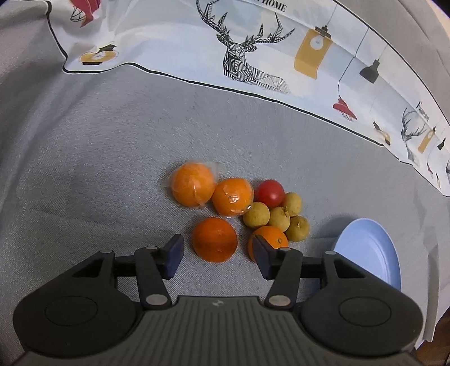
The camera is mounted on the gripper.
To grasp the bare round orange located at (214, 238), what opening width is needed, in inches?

1.5 inches

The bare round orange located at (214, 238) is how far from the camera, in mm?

163 millimetres

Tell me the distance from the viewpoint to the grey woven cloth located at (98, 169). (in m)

0.176 metres

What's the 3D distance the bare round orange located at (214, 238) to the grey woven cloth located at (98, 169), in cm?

12.6 centimetres

